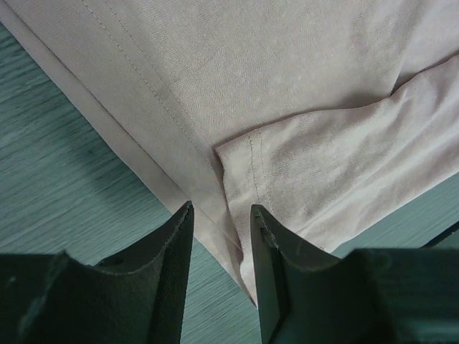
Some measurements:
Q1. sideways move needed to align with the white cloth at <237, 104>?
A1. 0.7 cm to the right

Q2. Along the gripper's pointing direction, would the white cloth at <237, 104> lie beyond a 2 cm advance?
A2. yep

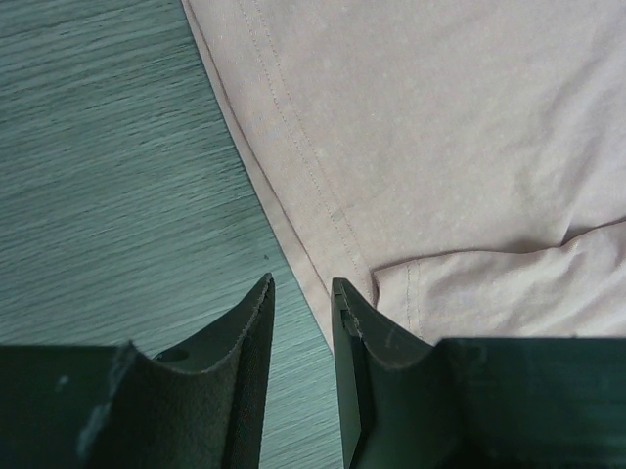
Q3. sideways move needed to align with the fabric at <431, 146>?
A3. 6.5 cm to the right

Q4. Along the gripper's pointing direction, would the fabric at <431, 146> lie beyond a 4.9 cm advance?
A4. yep

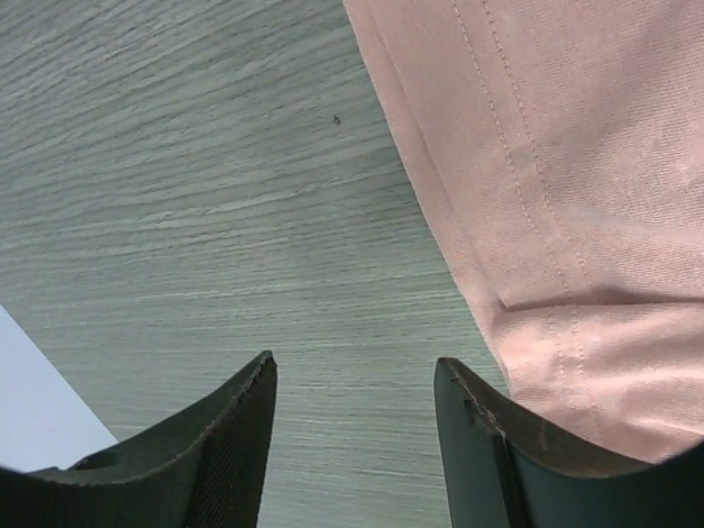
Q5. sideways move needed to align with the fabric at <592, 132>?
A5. 5.7 cm to the right

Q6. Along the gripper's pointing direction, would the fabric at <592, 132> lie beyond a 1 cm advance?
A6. yep

